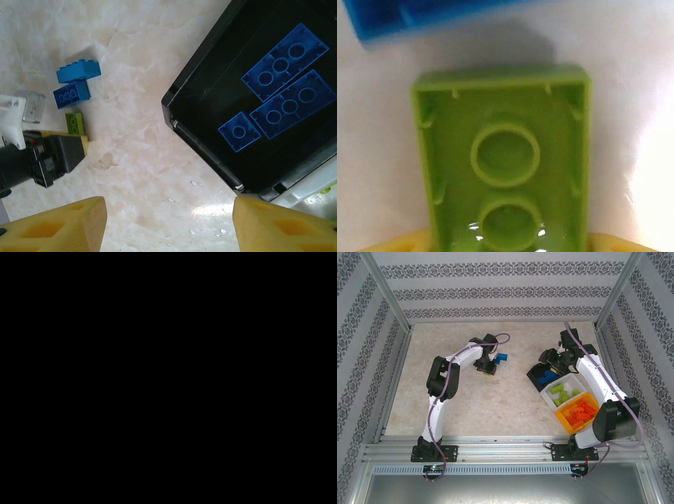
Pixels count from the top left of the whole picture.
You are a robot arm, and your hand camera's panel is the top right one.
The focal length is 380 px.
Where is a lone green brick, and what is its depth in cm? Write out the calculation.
Location: (504, 166)
Opposite edges: (428, 202), (586, 202)
Apparent span = 586 - 428 = 158 px
Physical span ≈ 3.1 cm
Distance = focal length × physical span / apparent span = 380 × 3.1 / 158 = 7.5 cm
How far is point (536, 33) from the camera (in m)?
0.075
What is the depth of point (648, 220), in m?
0.093
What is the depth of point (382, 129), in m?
0.081
